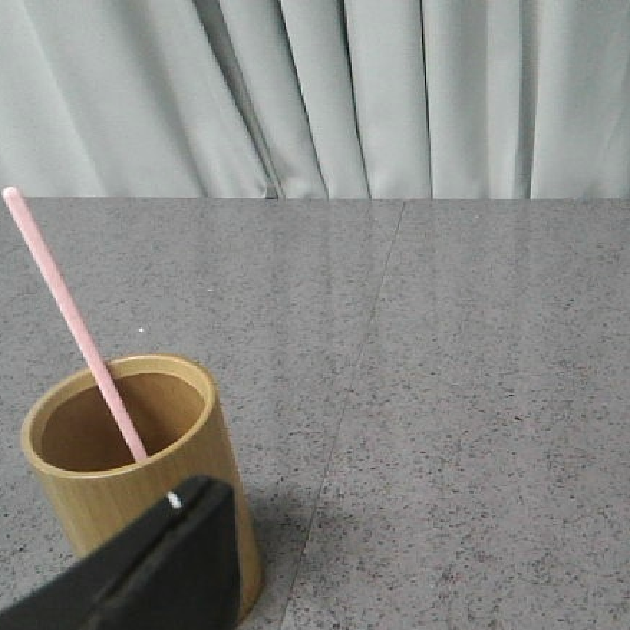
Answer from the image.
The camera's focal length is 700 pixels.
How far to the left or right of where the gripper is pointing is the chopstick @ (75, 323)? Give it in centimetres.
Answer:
left: 16.3 centimetres
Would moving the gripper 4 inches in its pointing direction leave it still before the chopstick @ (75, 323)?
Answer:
yes
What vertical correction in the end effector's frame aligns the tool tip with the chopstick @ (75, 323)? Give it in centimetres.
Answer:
down: 4.1 centimetres
